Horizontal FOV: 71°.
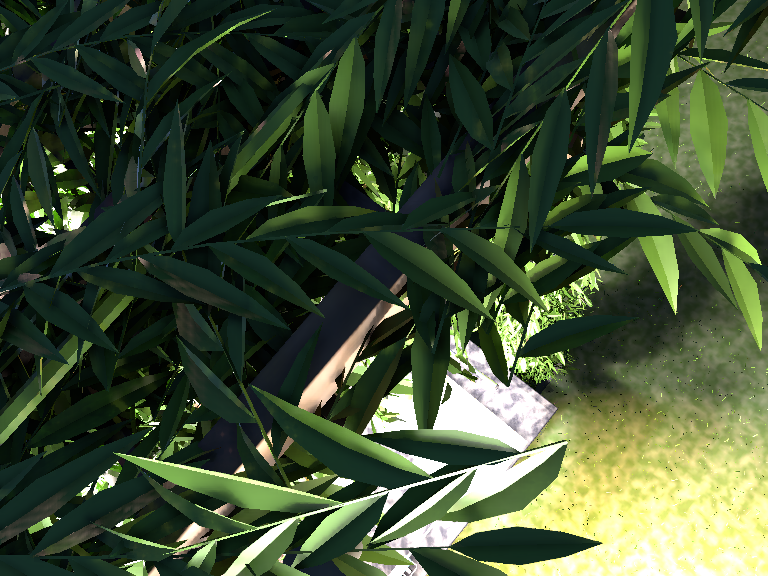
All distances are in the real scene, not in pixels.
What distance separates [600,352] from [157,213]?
104.51 inches

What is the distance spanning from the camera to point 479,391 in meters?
2.023

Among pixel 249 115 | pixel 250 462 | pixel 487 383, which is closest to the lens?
pixel 250 462

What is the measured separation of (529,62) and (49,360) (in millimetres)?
403

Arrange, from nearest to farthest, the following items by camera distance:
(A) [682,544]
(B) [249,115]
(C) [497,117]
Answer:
(C) [497,117] → (B) [249,115] → (A) [682,544]

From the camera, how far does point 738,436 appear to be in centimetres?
243.7

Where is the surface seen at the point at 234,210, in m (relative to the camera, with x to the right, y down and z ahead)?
(-0.092, -0.048, 0.333)

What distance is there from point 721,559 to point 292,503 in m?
2.734

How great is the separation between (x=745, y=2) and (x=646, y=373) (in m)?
2.243

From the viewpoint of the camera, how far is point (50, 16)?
43.9 centimetres

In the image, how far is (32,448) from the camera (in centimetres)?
44.6

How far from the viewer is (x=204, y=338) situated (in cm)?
32.2

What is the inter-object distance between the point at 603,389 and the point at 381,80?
2572 mm

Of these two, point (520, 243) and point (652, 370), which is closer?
point (520, 243)

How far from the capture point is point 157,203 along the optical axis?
1.152 ft

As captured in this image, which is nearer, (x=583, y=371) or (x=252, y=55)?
(x=252, y=55)

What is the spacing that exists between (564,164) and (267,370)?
0.772ft

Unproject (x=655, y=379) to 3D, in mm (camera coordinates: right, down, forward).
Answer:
(1297, 437, 2590)

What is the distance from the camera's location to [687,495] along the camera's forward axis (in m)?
2.412

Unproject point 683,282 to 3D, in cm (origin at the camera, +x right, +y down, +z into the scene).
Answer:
(149.0, -2.7, 269.8)

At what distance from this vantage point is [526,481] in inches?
10.98

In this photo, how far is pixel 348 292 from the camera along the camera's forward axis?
0.382m

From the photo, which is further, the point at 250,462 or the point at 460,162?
the point at 460,162
